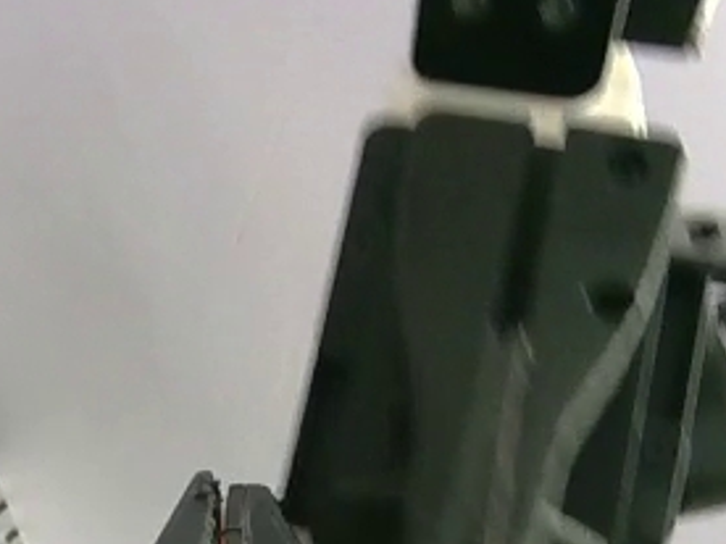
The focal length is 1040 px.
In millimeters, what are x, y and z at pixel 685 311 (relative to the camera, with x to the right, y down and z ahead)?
(64, 8, 214)

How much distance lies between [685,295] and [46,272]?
0.777 m

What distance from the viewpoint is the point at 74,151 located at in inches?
34.87

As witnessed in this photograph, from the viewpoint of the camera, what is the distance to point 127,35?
0.864 metres

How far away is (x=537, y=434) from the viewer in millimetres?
146

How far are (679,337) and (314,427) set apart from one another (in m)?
0.076

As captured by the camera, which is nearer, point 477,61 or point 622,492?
point 622,492

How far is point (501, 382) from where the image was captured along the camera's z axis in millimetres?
155

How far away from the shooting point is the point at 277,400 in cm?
90.6

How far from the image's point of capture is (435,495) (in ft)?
0.448

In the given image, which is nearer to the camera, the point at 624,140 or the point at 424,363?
the point at 424,363

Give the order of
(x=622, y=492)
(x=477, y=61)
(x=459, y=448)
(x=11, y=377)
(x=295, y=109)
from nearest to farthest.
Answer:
(x=459, y=448), (x=622, y=492), (x=477, y=61), (x=295, y=109), (x=11, y=377)

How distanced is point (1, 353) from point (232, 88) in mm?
327

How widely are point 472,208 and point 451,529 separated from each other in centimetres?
7.3

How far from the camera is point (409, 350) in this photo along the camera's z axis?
0.163 m

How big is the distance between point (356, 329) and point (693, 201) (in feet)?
2.333

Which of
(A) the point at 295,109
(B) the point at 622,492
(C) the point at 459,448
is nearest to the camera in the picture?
(C) the point at 459,448

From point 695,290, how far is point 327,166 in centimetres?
66.5

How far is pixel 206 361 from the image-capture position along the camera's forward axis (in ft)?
2.979

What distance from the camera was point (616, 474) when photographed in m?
0.186

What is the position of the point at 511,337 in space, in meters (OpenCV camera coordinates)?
(0.023, 0.010, 0.164)

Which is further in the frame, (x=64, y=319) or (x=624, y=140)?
(x=64, y=319)

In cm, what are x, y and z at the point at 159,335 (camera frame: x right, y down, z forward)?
(-18.2, 5.6, 90.8)
